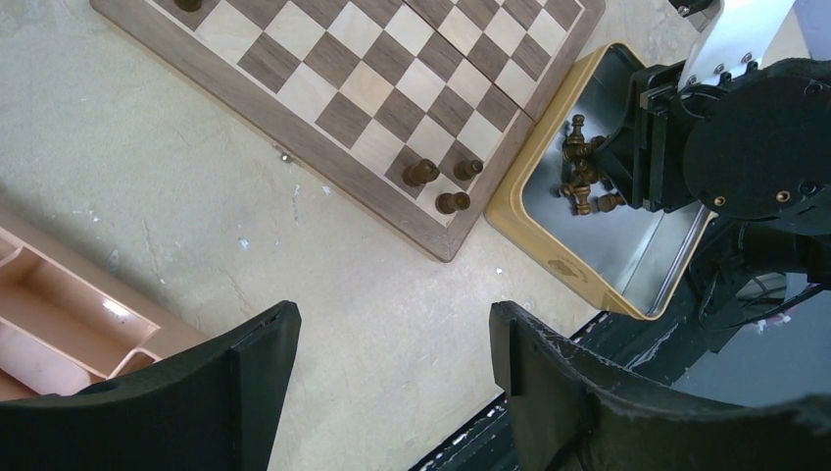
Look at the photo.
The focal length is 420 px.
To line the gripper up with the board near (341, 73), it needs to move fifty millimetres to the left.
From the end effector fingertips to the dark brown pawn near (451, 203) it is one hundred sixty-eight millimetres.
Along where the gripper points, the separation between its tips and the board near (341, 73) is two hundred ten millimetres.
